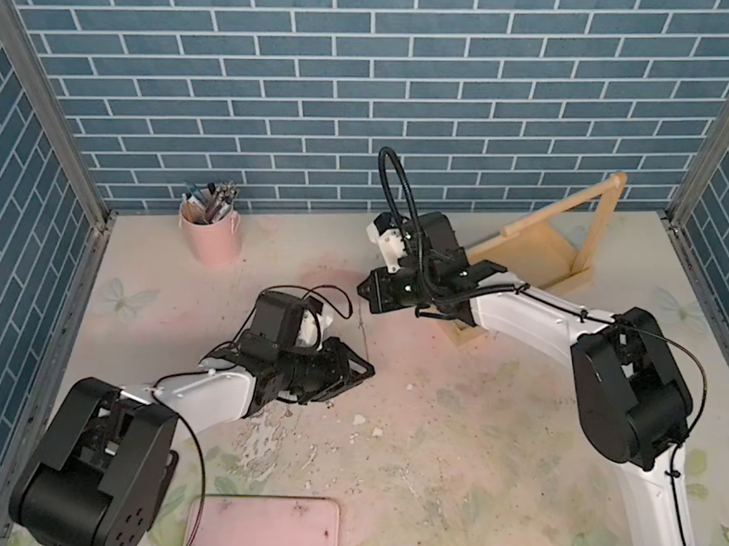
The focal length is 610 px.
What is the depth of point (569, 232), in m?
1.20
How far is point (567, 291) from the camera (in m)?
1.10
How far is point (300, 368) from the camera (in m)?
0.80
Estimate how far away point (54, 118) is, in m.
1.06
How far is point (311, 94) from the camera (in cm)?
105.8
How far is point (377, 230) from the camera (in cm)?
92.3
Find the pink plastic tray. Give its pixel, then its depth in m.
(226, 533), 0.821 m
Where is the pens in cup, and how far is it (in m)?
(214, 201), 1.021 m
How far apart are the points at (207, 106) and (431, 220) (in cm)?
50.9
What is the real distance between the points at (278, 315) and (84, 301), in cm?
54.4
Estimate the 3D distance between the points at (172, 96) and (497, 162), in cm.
60.9
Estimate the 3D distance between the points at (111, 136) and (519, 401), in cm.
86.6
